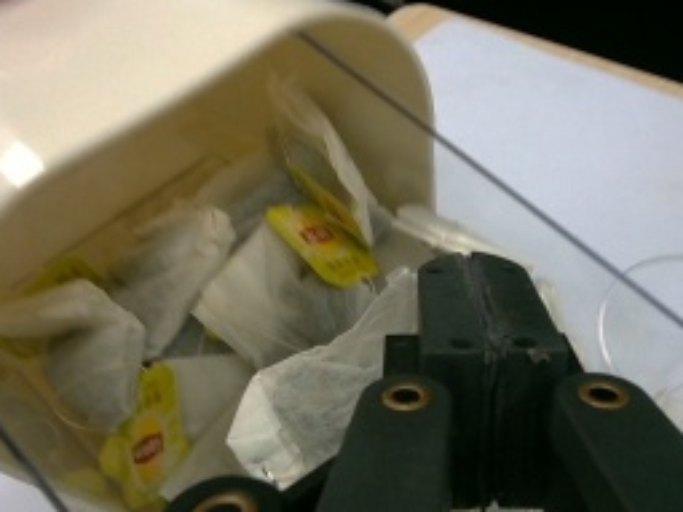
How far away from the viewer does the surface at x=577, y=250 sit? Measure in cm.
~32.6 cm
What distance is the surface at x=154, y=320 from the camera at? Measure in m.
~0.164 m
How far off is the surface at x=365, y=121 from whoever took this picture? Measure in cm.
~17.3 cm
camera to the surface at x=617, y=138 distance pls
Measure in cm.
~38.2 cm
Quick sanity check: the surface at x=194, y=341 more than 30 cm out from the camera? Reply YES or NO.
NO
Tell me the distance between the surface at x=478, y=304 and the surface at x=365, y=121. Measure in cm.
~9.4 cm
